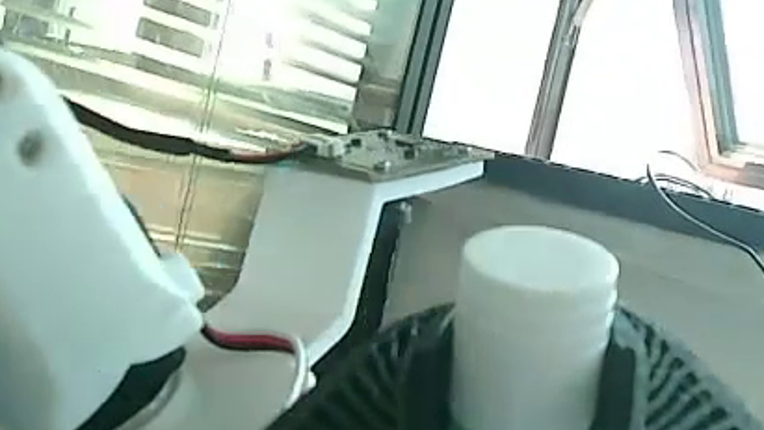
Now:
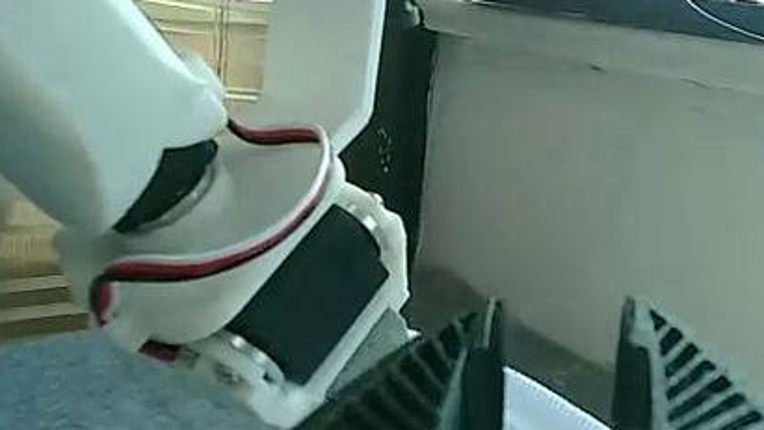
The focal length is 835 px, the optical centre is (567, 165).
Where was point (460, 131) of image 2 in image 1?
[417, 294]
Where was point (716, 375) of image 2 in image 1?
on the gripper
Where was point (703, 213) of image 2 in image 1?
hidden
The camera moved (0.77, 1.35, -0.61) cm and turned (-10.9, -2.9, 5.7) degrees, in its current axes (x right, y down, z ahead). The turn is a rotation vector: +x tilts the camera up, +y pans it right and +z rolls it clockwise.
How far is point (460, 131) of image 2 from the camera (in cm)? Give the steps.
In image 1: (417, 294)
Lens distortion: small
Without the rotation = (417, 294) rotated by (10.9, 2.9, -5.7) degrees = (467, 146)
Disparity in y = 146 - 131 = 15 px
Pixels from centre = 146 - 165 = -19 px
Depth = (focal length * move down - pixels from centre * move ahead) / disparity = (835 * 1.35 - (-19) * (-0.61)) / 15 = (1127.25 - 11.59) / 15 = 1115.66 / 15 = 74.4 cm
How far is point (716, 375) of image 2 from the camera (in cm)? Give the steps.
In image 1: it moves with the camera, so can't triangulate
Estimated depth: about 10.8 cm
